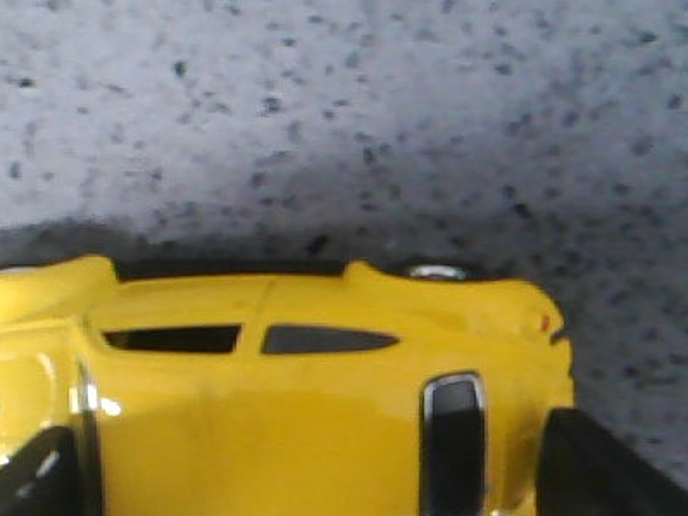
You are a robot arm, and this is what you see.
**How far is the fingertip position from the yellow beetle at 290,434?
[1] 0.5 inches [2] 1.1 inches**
[1] 0.5 inches

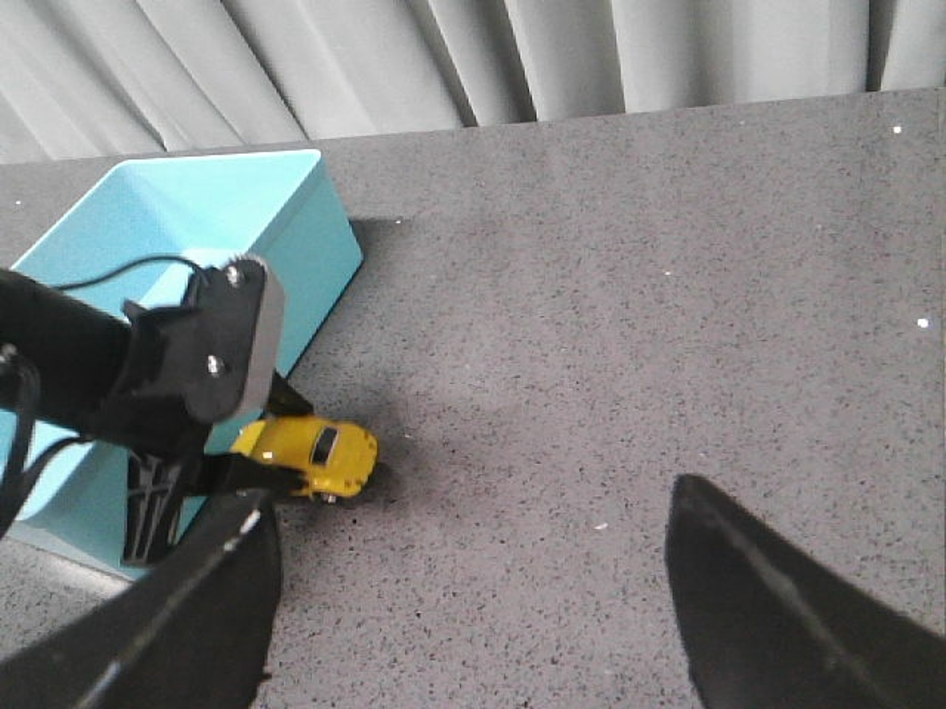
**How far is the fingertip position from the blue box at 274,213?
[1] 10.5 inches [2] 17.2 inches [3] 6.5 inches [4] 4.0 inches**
[2] 17.2 inches

